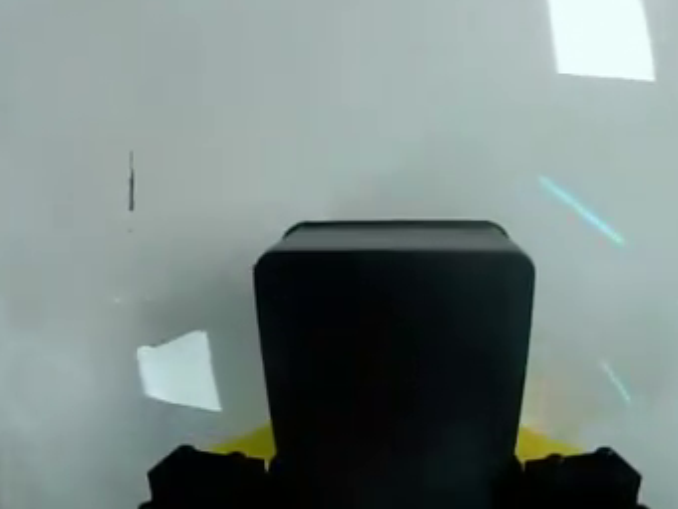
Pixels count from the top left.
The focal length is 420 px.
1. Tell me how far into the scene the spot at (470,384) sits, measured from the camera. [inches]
2.8
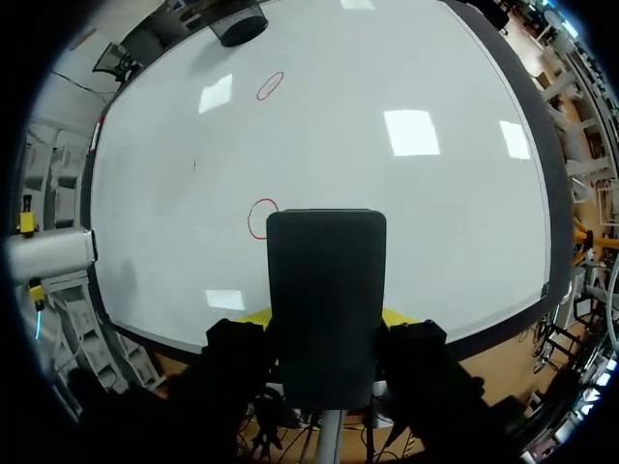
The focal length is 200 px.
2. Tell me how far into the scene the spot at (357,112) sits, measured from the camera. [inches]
6.9
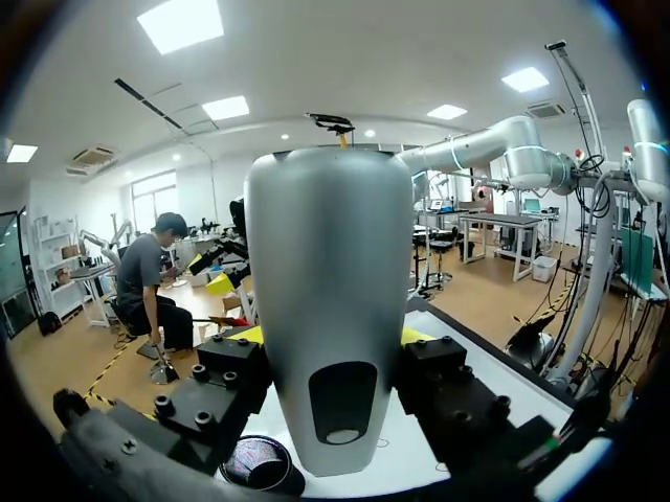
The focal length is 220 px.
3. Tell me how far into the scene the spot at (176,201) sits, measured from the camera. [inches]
170.3
